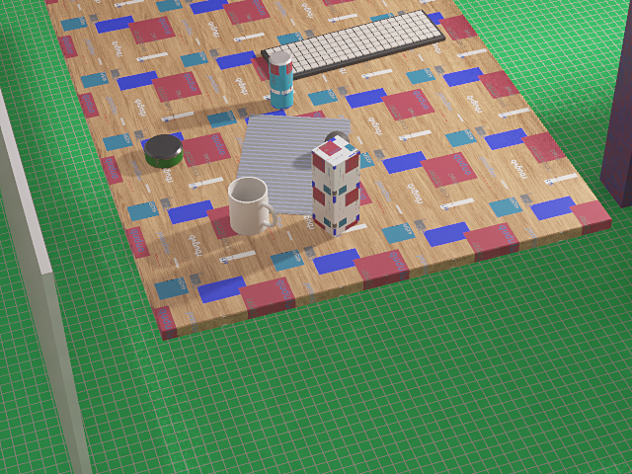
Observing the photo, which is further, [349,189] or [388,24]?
[388,24]

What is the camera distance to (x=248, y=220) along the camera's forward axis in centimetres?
290.9

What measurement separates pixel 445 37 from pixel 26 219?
1.247 metres

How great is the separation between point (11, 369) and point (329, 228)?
1390 millimetres

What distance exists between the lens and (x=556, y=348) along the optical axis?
396.7 cm

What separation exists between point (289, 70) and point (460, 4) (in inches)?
85.65

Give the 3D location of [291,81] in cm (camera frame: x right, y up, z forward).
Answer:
(-5.5, 35.5, 320.4)

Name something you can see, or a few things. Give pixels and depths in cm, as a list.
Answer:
- mug (250, 206): 288.3 cm
- can (280, 80): 318.2 cm

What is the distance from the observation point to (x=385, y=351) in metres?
3.966

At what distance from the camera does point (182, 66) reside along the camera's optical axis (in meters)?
3.371

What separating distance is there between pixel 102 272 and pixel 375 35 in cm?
126.0

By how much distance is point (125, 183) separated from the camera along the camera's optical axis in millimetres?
3065

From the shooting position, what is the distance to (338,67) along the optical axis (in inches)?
131.98

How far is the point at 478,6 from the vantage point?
5.199 metres

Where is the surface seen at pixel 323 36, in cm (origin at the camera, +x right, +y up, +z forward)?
(1.8, 49.1, 343.2)

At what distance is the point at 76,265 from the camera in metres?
4.232

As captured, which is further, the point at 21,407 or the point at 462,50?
the point at 21,407
